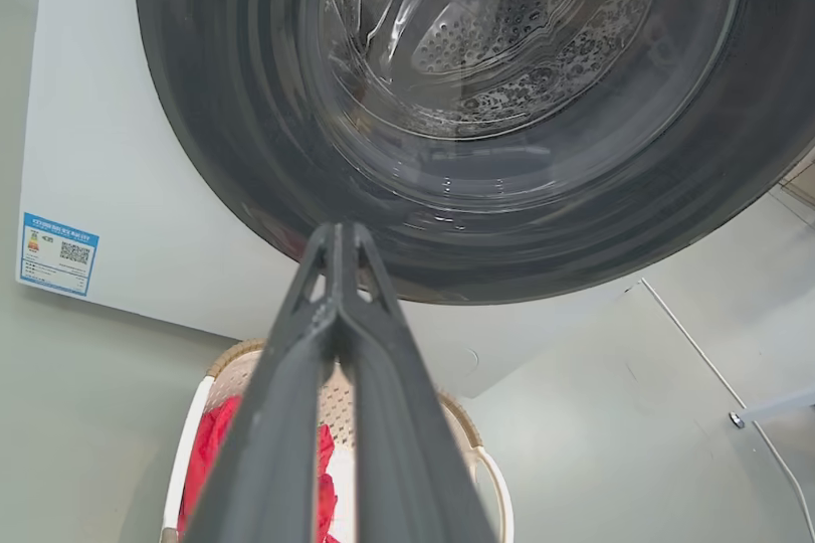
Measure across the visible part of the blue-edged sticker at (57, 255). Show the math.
True size ≈ 7.7 cm
Edge pixels: (21, 245), (91, 265)
Apparent size = √((91 - 21)² + (265 - 245)²) = 73 px
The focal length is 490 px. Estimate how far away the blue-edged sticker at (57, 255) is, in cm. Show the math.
Depth = focal length · true size / apparent size = 490 · 7.7 / 73 = 51.7 cm
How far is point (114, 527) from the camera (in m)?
0.44
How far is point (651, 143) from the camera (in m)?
0.40
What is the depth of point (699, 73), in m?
0.36
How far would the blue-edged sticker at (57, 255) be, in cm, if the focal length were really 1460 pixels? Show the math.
Depth = focal length · true size / apparent size = 1460 · 7.7 / 73 = 154.0 cm
